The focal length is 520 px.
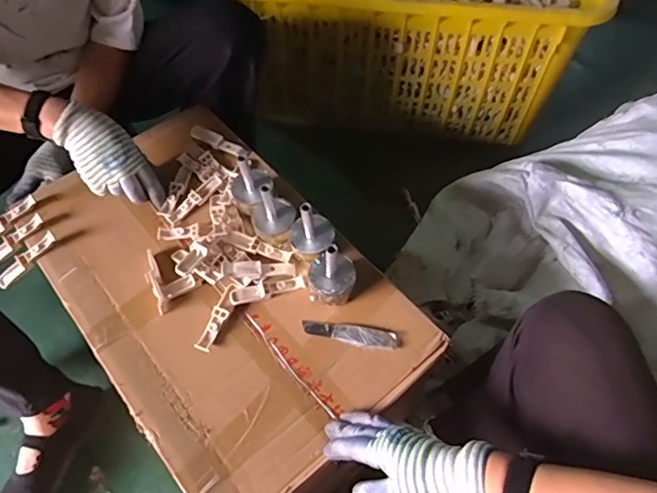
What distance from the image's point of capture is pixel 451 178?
1.324 meters

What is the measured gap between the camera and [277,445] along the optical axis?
591 mm

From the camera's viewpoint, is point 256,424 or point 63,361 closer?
point 256,424

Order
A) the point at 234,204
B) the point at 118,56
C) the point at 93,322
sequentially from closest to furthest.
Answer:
the point at 93,322, the point at 234,204, the point at 118,56

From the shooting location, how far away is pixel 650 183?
858mm

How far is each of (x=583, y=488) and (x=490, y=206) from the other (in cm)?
65.9

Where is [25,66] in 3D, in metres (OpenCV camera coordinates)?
(-0.515, -0.305, 0.876)

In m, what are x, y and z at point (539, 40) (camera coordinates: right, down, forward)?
(0.423, -0.411, 1.033)

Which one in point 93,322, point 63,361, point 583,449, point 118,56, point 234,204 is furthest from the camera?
point 63,361

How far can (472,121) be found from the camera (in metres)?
1.232

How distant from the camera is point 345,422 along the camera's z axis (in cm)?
59.4

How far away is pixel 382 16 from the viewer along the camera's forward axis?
40.80 inches

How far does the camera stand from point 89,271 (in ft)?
2.338

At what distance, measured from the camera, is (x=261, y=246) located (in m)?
0.724

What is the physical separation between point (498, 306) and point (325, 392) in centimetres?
35.2

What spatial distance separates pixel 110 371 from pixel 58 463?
319 mm

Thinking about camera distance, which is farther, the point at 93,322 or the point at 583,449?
the point at 93,322

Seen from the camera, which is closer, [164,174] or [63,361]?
[164,174]

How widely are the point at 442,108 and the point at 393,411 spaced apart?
69.5cm

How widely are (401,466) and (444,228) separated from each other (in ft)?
1.925

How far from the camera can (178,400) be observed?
0.618m

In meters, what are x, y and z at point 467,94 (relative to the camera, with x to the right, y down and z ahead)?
(0.314, -0.341, 1.163)

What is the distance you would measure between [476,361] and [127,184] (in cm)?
59.4
